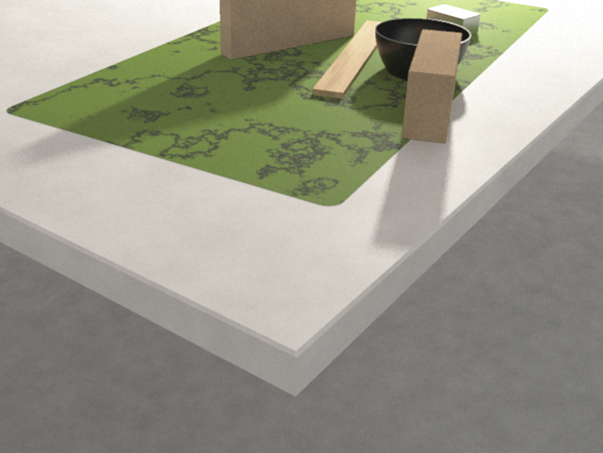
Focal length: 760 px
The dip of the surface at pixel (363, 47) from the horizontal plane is 0°.
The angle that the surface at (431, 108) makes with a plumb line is 0°.
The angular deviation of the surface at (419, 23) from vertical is 7°.
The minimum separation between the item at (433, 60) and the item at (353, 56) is 2 inches.
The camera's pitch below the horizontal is 31°.
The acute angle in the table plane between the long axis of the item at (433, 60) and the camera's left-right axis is 77°.
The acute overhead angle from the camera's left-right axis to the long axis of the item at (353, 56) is 74°.
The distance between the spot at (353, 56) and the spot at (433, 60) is 7 inches.
